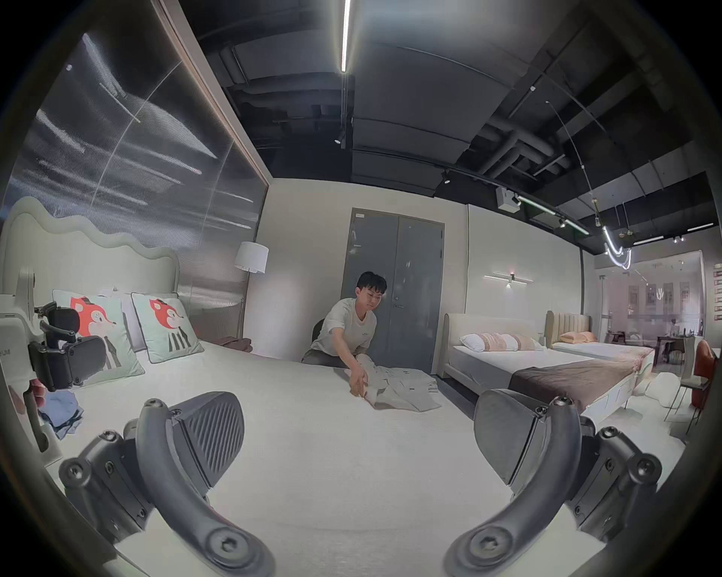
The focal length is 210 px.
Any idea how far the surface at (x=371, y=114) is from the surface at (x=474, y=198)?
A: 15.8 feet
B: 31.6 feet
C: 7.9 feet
C
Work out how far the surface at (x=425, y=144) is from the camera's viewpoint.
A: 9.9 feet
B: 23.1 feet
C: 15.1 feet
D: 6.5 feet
D
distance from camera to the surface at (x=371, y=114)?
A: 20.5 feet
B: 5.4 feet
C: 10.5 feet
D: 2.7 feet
B
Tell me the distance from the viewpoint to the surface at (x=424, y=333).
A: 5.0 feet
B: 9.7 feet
B
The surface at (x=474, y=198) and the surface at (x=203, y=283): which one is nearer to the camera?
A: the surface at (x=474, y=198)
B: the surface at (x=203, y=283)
B
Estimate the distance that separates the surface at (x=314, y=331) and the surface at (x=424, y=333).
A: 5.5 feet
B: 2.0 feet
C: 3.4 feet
A
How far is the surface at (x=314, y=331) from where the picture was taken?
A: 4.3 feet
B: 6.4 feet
B
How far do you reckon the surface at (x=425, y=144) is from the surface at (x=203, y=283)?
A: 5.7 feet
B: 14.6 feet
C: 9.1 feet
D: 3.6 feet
C
